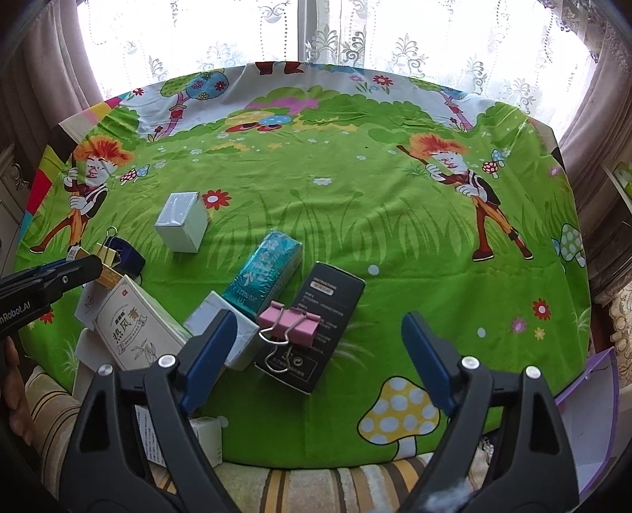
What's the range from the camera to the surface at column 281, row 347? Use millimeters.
~134 millimeters
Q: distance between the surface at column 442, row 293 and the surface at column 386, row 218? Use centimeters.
~9.6 centimeters
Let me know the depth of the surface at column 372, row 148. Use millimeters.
~324 millimeters
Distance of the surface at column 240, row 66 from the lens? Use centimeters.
~41.0 centimeters
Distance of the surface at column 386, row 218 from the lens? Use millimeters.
~245 millimeters
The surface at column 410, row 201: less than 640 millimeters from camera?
yep
